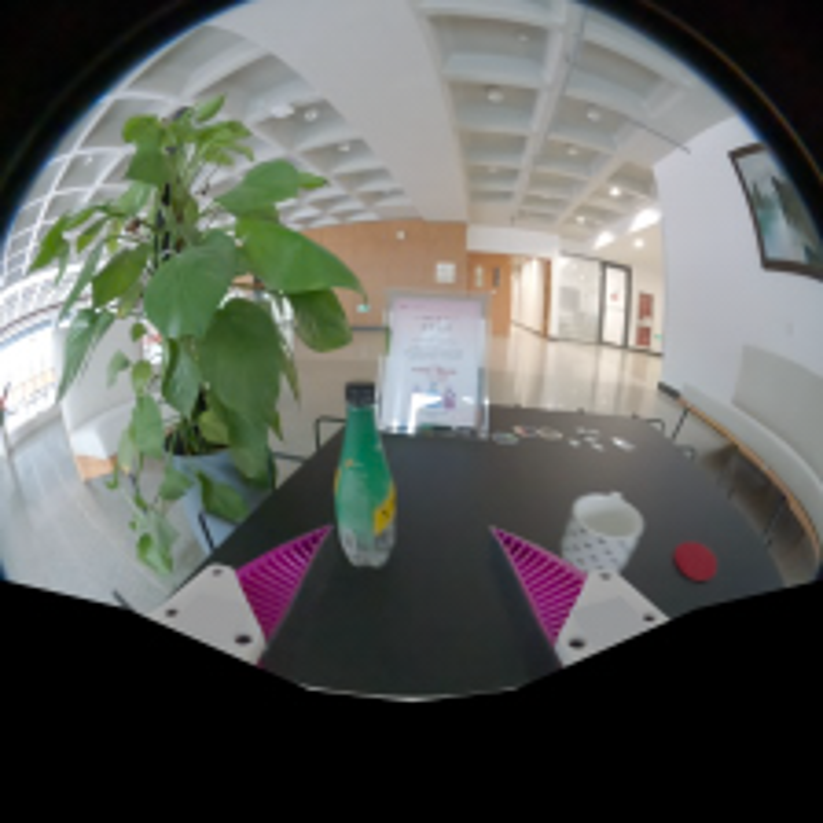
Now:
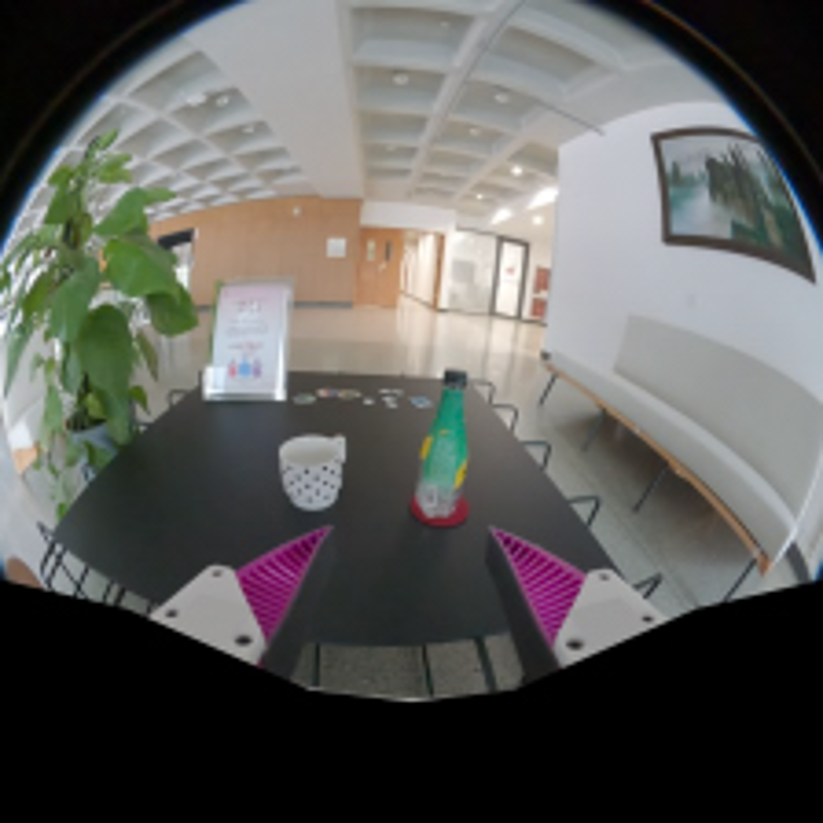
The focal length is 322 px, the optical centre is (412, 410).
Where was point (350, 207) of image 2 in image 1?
[456, 231]
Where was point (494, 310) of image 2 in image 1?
[601, 339]
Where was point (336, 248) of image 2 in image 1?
[444, 273]
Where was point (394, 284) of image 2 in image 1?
[505, 312]
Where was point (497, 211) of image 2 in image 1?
[599, 235]
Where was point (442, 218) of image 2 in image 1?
[547, 243]
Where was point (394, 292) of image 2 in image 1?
[505, 319]
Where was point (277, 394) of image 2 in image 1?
[475, 431]
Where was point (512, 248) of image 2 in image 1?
[615, 273]
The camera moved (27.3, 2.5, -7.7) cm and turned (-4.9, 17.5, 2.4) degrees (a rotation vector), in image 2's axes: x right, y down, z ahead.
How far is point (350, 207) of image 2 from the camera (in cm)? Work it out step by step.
Same point in image 1: (456, 231)
Lens distortion: too large to triangulate
Depth ~ 628.2 cm
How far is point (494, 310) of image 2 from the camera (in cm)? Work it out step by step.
Same point in image 1: (601, 339)
Lens distortion: too large to triangulate
Depth ~ 746.0 cm
